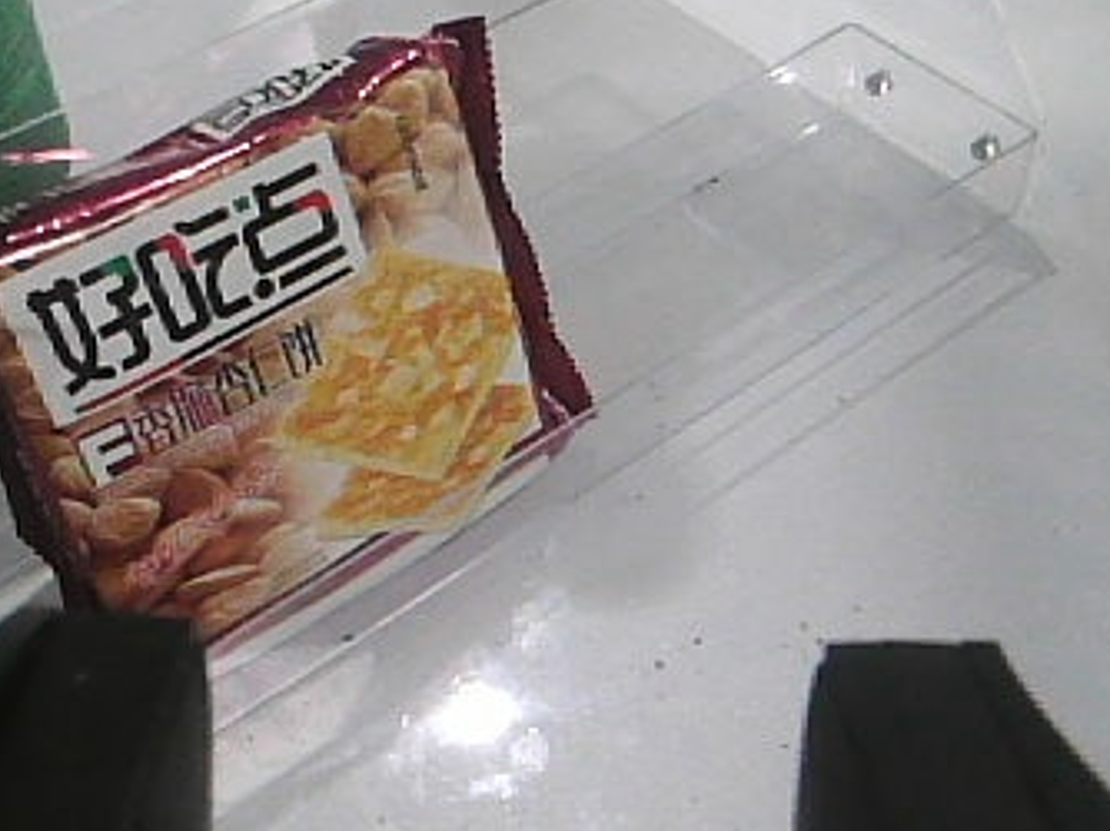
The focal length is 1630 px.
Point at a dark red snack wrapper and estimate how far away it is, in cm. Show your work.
Position in the image: (250, 360)
Opposite edges: (3, 481), (524, 230)
Apparent size = √((524 − 3)² + (481 − 230)²) = 578 px
Actual size ≈ 13.5 cm
Distance from the camera = focal length × actual size / apparent size = 1630 × 13.5 / 578 = 38.1 cm
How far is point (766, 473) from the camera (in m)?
0.445
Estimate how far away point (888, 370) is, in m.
0.470
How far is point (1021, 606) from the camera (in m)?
0.412
